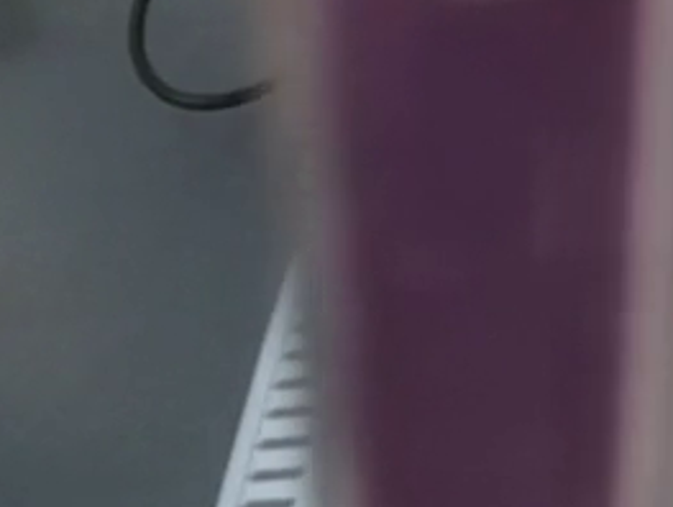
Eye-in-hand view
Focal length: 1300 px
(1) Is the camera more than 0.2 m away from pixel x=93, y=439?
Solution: yes
